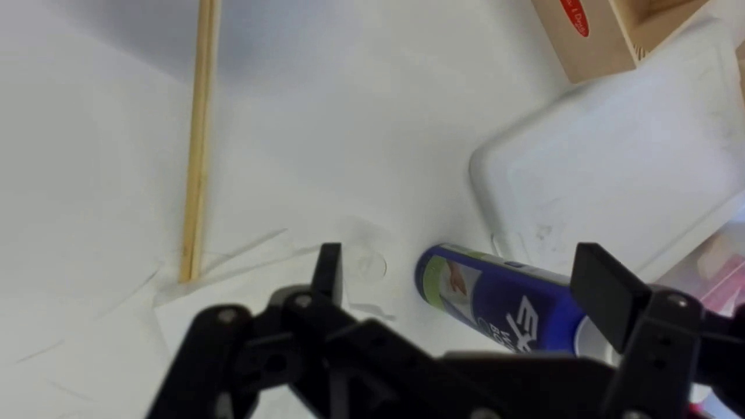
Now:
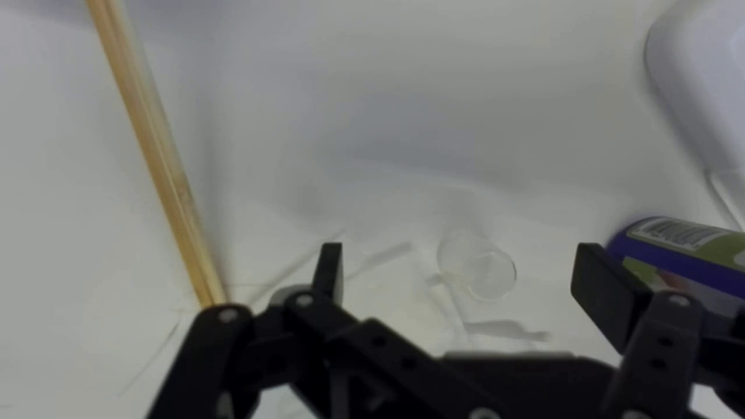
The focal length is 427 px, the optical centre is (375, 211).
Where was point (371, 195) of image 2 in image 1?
[308, 209]
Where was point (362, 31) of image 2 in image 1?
[324, 112]
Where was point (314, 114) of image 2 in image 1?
[285, 153]
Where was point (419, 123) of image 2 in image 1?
[345, 173]
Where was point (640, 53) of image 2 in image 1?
[467, 163]
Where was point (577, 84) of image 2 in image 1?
[434, 171]
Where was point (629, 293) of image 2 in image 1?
on the gripper
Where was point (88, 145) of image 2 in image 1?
[129, 137]
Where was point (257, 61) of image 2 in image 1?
[257, 113]
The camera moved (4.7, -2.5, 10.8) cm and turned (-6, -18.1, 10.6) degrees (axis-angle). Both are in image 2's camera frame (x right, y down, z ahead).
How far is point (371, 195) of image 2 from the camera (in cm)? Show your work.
Match in image 1: (308, 209)
Lens distortion: small
With the camera's turn undone = (308, 209) rotated by (6, 18.1, -10.6) degrees = (440, 164)
Shift in x = 440 - 371 = 69 px
Pixels from centre = 440 - 375 = 65 px
Depth = (focal length · move right - pixels from centre · move ahead) / shift = (427 · 4.7 - 65 · 10.8) / 69 = (2006.9 - 702) / 69 = 1304.9 / 69 = 18.9 cm
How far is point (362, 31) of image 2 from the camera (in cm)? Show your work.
Match in image 1: (324, 112)
Lens distortion: small
With the camera's turn undone = (324, 112) rotated by (6, 18.1, -10.6) degrees = (438, 62)
Shift in x = 438 - 362 = 76 px
Pixels from centre = 438 - 375 = 63 px
Depth = (focal length · move right - pixels from centre · move ahead) / shift = (427 · 4.7 - 63 · 10.8) / 76 = (2006.9 - 680.4) / 76 = 1326.5 / 76 = 17.5 cm
